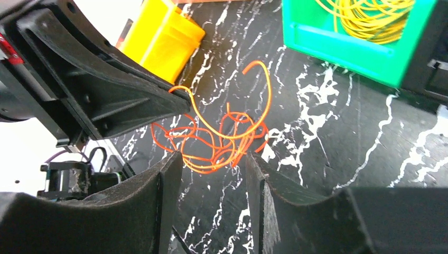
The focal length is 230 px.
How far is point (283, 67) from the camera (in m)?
0.284
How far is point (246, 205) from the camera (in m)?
0.283
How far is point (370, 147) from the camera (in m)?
0.205
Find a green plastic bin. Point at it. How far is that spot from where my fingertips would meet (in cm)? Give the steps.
Where the fingertips would meet: at (212, 156), depth ≈ 14.9 cm
Green plastic bin: at (378, 61), depth ≈ 17.8 cm
Forward = object depth − fingertip depth = 17.8 − 14.9 = 2.9 cm
Right of the fingertips ≈ 12.9 cm
Down from the fingertips ≈ -7.1 cm
Straight-line distance = √(forward² + right² + down²) = √(2.9² + 12.9² + (-7.1)²) = 15.0 cm
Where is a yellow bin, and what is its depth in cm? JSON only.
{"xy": [165, 35], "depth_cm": 36.7}
